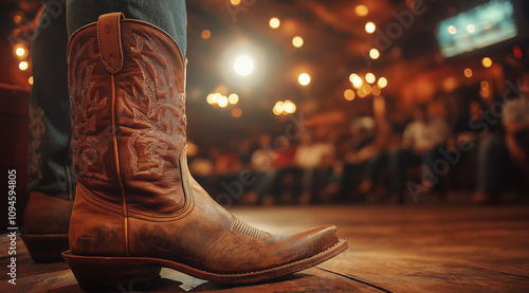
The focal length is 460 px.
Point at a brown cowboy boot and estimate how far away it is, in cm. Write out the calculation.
Position in the image: (153, 174)
Opposite edges: (73, 34), (219, 281)
Apparent size = √((219 - 73)² + (281 - 34)²) = 287 px
True size ≈ 30.2 cm
Depth = focal length × true size / apparent size = 460 × 30.2 / 287 = 48.4 cm
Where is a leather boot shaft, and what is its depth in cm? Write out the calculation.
Position in the image: (127, 113)
Opposite edges: (114, 14), (142, 208)
Apparent size = √((142 - 114)² + (208 - 14)²) = 196 px
True size ≈ 20.7 cm
Depth = focal length × true size / apparent size = 460 × 20.7 / 196 = 48.6 cm
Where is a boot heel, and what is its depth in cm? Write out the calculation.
Position in the image: (111, 272)
Opposite edges: (70, 268), (159, 277)
Apparent size = √((159 - 70)² + (277 - 268)²) = 89 px
True size ≈ 9.1 cm
Depth = focal length × true size / apparent size = 460 × 9.1 / 89 = 47.0 cm
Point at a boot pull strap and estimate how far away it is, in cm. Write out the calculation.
Position in the image: (110, 41)
Opposite edges: (109, 14), (112, 73)
Apparent size = √((112 - 109)² + (73 - 14)²) = 59 px
True size ≈ 6.1 cm
Depth = focal length × true size / apparent size = 460 × 6.1 / 59 = 47.6 cm
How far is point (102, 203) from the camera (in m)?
0.48
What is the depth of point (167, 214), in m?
0.48
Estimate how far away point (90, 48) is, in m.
0.48
